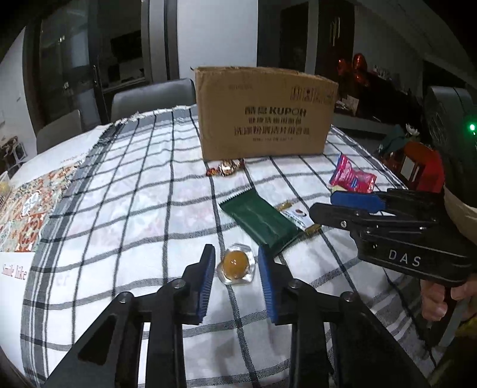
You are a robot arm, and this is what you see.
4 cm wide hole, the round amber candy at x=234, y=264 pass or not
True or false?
true
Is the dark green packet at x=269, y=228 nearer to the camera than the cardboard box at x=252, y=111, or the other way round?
the dark green packet
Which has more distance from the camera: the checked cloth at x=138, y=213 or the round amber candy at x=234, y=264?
the checked cloth
